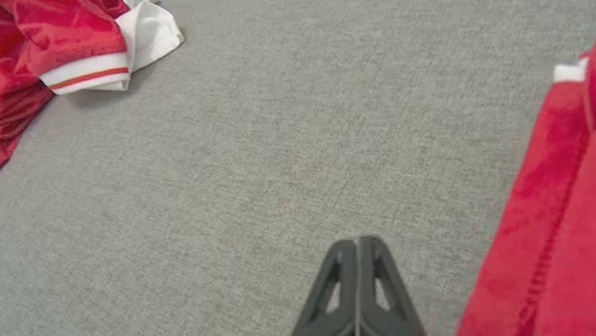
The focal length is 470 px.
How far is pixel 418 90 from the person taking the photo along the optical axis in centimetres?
20.4

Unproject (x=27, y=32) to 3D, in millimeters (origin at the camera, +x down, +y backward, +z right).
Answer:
(-95, -356, -190)

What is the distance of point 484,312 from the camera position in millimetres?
90

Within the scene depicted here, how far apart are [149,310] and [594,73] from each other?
189 millimetres

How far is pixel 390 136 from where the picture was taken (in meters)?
0.195

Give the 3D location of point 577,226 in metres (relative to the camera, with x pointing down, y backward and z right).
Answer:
(0.011, -0.084, 0.054)

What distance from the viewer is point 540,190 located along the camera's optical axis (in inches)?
3.89

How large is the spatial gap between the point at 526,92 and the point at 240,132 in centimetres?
13.8

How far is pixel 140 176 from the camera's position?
27.0 centimetres

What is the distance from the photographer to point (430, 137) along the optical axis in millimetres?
184

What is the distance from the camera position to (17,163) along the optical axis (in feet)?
1.234

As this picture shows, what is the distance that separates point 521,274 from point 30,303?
25.8cm

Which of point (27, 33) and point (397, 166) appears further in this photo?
point (27, 33)

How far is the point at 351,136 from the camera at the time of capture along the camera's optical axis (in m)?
0.207

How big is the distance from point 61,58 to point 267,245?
0.223 m

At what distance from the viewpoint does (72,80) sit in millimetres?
337

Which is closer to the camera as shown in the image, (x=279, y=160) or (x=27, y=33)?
(x=279, y=160)

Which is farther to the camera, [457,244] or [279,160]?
[279,160]

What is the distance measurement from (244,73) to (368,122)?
0.102 meters

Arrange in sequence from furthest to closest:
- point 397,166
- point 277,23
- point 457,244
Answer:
point 277,23, point 397,166, point 457,244

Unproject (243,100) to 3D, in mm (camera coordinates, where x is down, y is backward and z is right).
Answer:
(-36, -264, -29)

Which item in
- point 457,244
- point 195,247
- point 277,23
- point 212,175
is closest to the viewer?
point 457,244

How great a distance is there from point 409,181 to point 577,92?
0.076 m
